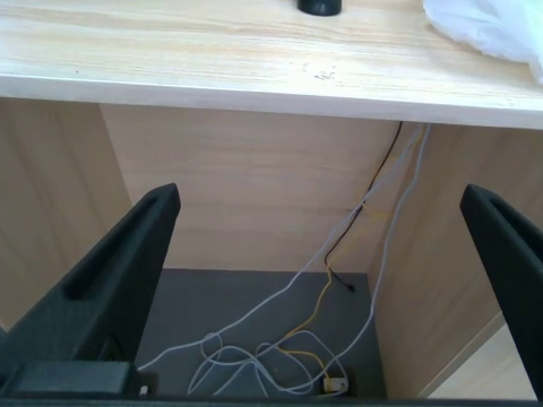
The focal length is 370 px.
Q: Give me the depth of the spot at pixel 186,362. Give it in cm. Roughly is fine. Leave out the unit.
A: 108
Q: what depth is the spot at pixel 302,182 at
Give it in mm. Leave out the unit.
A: 975
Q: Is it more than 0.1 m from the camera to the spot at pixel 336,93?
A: yep
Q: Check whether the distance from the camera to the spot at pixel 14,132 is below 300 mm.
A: nope
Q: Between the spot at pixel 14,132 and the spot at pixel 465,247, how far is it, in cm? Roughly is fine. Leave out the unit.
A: 77
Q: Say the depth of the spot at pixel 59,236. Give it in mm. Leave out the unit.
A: 717
